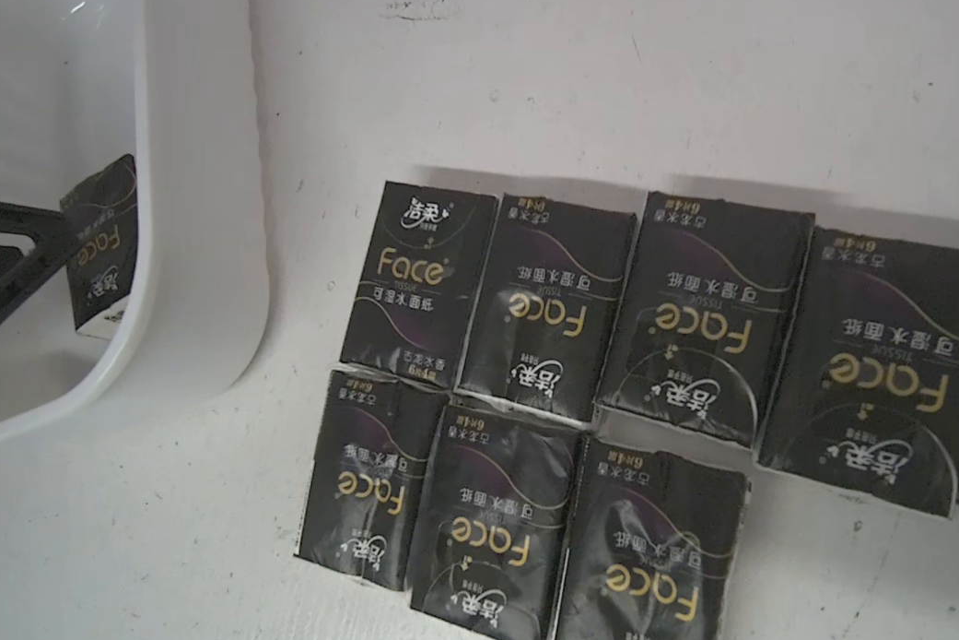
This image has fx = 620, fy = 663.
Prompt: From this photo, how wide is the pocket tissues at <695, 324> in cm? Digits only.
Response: 4.3

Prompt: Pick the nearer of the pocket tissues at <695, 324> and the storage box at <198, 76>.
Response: pocket tissues

